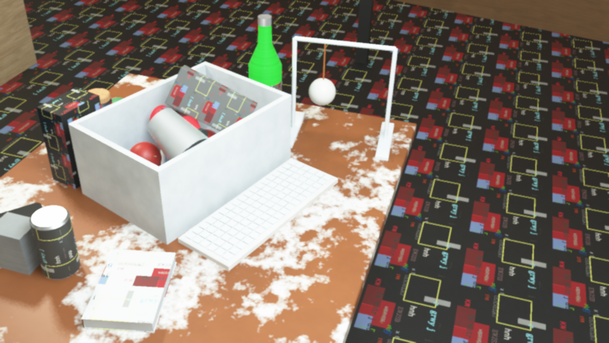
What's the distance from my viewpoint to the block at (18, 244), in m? 1.14
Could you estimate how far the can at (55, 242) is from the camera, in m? 1.12
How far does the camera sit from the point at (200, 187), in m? 1.27
